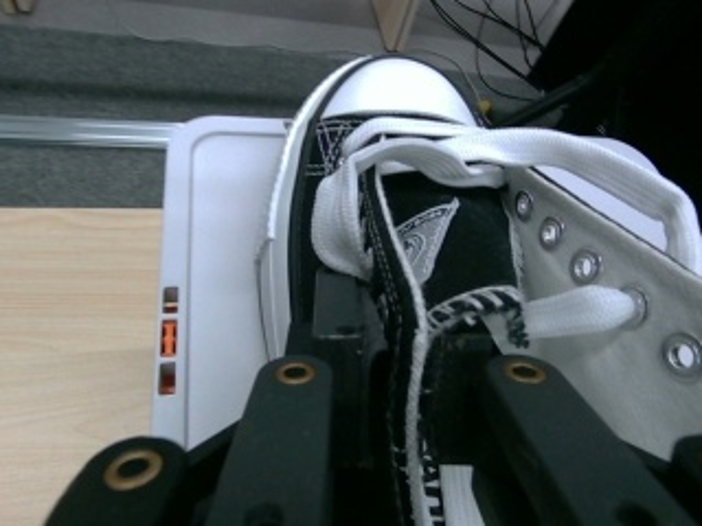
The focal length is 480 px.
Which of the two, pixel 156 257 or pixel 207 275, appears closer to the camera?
pixel 207 275

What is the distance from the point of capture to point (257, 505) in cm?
4.8

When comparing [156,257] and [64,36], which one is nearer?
[156,257]

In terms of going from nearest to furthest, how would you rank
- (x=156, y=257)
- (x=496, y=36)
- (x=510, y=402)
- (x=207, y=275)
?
1. (x=510, y=402)
2. (x=207, y=275)
3. (x=156, y=257)
4. (x=496, y=36)

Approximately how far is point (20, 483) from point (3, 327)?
0.101 meters

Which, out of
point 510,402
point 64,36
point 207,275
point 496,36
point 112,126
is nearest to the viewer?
point 510,402

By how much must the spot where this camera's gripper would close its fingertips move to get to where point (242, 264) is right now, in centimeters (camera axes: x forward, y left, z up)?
(5.6, 4.6, 0.7)

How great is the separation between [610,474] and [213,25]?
1.789 m

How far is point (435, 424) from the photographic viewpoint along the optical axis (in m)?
0.079

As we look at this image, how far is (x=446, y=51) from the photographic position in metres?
1.788

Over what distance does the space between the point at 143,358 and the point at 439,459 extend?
0.277 meters

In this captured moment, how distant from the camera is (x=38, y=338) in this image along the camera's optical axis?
303 millimetres

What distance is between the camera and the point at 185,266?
0.164 meters

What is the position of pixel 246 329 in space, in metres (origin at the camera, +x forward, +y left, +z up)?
(0.157, 0.035, -0.022)

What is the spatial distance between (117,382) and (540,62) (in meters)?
1.764

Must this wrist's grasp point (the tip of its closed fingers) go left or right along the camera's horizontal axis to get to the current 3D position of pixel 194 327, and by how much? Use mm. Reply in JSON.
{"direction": "left", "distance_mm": 58}

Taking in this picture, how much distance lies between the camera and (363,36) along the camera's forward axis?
174.7 centimetres

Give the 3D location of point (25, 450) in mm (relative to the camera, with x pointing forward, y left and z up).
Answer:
(267, 187, -108)

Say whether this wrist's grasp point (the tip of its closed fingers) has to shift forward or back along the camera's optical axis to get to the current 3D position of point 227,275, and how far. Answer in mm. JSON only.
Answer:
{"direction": "forward", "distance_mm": 52}

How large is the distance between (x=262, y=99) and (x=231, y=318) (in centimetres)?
139.9

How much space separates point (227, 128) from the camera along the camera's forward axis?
200 millimetres

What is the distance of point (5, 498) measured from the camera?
25.3cm

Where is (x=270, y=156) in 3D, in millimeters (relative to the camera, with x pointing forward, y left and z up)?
(197, 33, 44)

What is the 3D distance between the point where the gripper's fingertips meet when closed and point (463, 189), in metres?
0.038

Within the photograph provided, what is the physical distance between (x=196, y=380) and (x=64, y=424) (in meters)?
0.192

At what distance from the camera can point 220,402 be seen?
144 mm

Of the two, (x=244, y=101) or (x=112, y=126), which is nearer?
(x=112, y=126)
